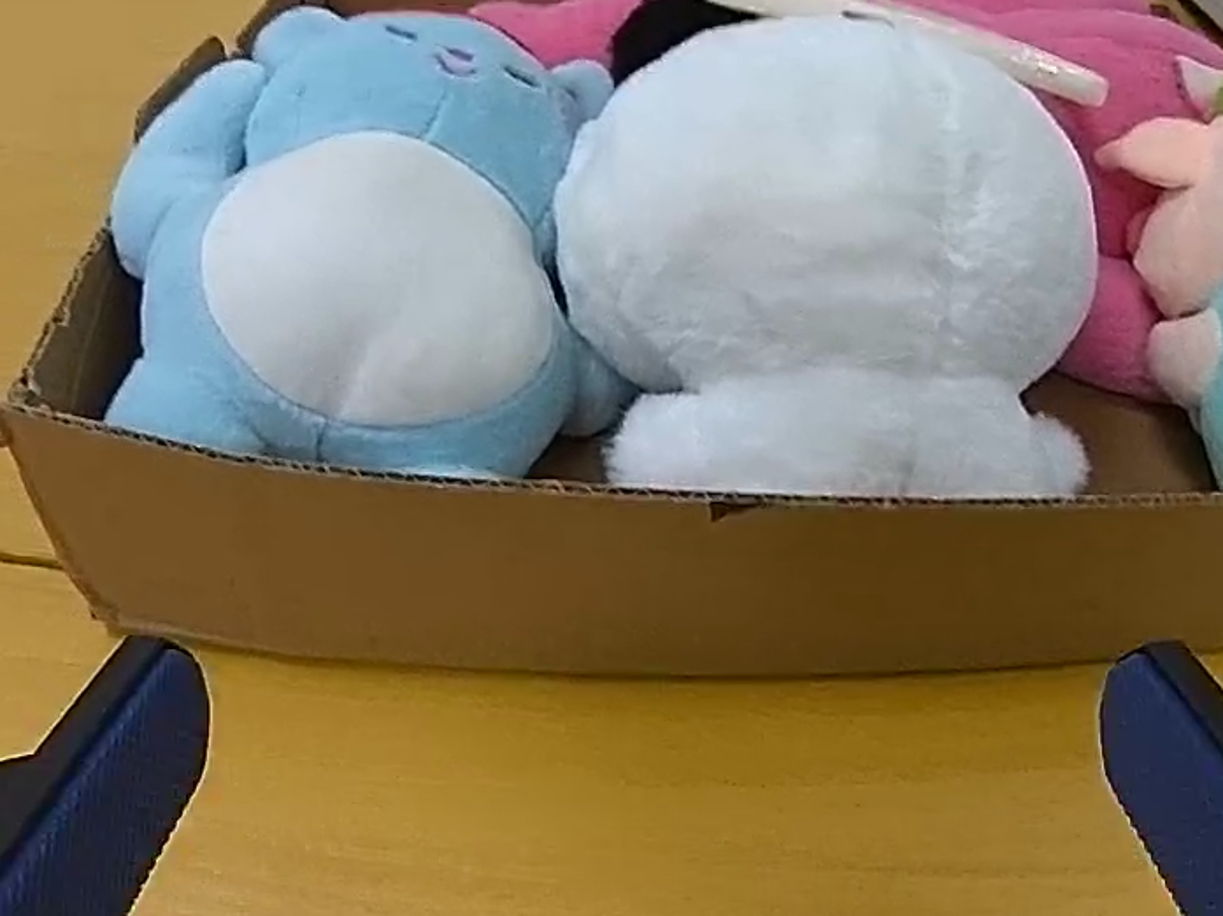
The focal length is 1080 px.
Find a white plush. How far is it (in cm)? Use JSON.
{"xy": [830, 239], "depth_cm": 25.9}
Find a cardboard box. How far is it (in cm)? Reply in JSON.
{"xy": [558, 572], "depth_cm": 24.6}
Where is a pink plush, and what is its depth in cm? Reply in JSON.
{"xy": [1123, 25], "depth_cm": 39.8}
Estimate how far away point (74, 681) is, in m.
0.262
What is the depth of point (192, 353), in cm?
25.9
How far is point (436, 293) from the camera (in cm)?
27.3
